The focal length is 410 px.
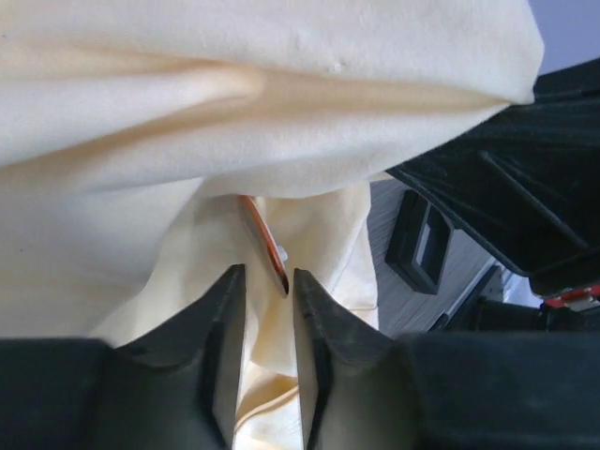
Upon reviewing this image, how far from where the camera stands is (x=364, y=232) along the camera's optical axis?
28.2 cm

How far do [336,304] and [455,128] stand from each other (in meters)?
0.060

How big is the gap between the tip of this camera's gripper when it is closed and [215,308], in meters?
0.051

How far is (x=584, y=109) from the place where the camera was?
12.0 cm

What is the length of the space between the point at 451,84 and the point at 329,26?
36mm

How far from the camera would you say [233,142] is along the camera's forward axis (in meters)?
0.114

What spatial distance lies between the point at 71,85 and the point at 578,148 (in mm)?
144

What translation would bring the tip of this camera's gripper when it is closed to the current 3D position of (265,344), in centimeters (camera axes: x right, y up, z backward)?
(-0.3, -3.6, -3.7)

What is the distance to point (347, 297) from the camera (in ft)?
0.866

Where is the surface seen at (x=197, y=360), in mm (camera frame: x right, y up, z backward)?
(-16, -20, -60)

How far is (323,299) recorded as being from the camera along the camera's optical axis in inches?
4.21

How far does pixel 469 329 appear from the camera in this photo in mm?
465

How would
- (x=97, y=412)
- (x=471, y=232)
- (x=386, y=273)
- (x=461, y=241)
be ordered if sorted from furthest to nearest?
(x=461, y=241) → (x=386, y=273) → (x=471, y=232) → (x=97, y=412)

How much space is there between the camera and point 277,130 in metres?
0.115

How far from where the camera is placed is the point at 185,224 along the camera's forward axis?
17.3cm

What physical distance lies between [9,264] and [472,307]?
18.50 inches

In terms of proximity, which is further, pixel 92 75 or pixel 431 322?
pixel 431 322

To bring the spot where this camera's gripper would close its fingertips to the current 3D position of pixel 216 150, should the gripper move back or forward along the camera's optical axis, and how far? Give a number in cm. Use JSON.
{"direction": "back", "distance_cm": 3.5}

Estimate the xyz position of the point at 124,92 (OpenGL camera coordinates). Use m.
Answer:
(-0.047, 0.036, -0.106)

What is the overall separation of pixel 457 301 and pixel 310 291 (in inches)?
15.55

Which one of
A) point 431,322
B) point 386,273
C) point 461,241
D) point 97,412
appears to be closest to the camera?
point 97,412

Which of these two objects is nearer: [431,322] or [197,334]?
[197,334]

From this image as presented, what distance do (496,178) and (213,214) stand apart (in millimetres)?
112

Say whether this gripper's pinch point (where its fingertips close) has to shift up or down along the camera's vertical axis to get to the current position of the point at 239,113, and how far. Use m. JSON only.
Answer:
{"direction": "up", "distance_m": 0.051}

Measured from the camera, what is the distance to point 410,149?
0.117m

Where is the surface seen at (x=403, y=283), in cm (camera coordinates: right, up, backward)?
(9.0, -5.1, -35.9)
